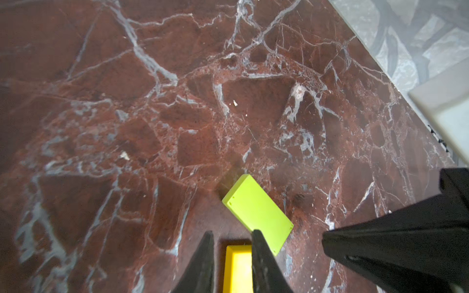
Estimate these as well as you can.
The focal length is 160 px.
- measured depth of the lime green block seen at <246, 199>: 135mm
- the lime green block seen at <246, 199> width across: 31mm
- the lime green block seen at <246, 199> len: 63mm
